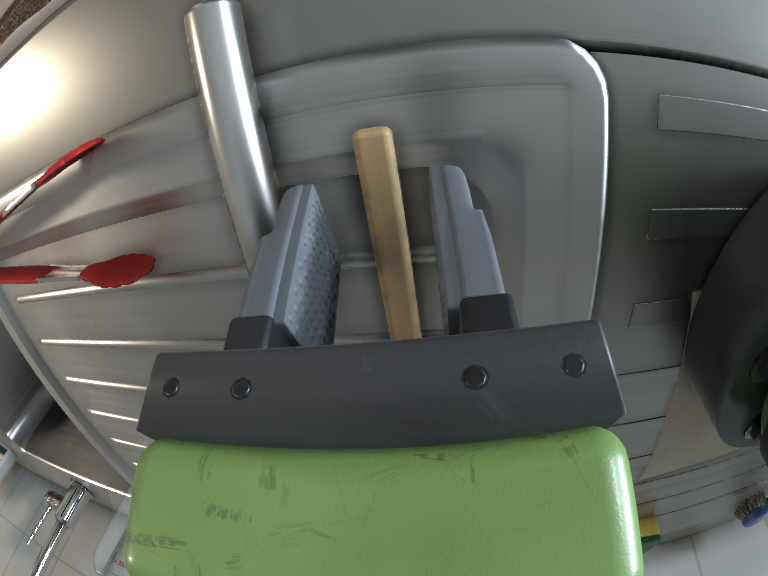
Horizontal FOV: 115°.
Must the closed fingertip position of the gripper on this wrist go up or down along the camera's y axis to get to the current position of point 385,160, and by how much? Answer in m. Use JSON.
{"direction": "up", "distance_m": 0.021}

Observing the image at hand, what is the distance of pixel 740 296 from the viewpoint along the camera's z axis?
0.398ft

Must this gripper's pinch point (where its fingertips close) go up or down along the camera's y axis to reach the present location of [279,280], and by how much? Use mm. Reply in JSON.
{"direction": "down", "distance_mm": 22}

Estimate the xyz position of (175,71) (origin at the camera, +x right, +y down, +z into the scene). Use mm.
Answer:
(-88, -92, 128)

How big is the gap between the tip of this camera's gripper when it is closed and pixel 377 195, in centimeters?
1.2

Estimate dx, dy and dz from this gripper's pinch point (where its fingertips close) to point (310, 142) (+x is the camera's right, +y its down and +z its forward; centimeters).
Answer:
(-2.6, -3.1, 0.6)

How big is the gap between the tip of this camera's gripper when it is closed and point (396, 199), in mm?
13

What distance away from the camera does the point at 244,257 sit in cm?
13.9

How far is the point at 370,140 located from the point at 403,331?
0.275 ft

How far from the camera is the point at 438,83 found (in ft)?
0.388

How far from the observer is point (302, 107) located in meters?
0.128

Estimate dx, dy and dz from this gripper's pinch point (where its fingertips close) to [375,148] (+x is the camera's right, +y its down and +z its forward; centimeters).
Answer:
(-0.2, -2.4, -0.2)

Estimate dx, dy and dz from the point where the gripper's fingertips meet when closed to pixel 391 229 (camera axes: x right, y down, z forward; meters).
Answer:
(0.004, 0.002, 0.014)

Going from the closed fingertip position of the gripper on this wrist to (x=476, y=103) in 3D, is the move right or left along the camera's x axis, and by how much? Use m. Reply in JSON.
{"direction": "right", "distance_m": 0.034}

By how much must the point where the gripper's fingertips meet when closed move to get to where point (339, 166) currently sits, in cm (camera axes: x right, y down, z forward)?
(-1.6, -2.3, 1.3)

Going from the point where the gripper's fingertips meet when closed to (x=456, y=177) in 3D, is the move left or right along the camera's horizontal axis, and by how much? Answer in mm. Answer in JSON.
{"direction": "right", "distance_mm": 22}

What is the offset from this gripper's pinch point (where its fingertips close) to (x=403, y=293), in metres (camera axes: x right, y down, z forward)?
(0.009, 0.026, 0.029)

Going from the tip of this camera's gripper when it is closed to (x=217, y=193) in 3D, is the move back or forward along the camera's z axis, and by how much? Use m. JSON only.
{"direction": "forward", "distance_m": 0.026}
